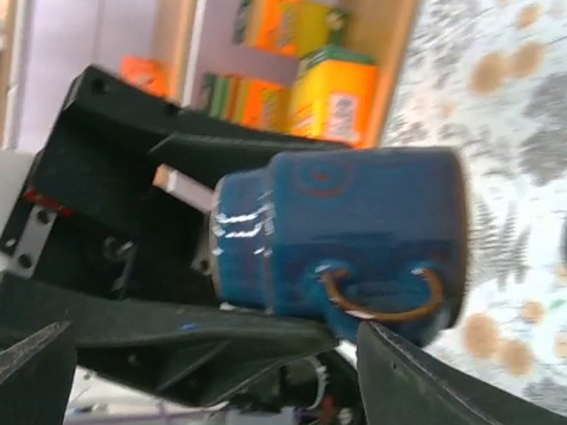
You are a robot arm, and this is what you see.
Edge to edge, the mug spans 8.2 cm.
